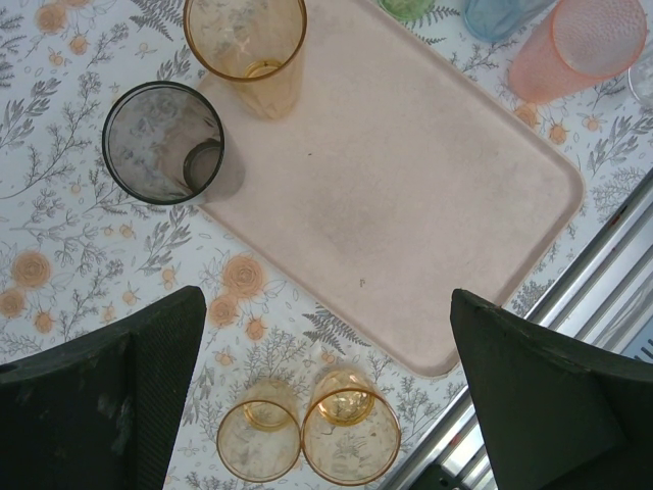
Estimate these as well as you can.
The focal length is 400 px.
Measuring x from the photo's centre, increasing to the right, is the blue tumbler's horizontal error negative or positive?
positive

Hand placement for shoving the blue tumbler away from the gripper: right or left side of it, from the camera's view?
left

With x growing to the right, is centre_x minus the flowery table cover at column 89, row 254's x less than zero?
no

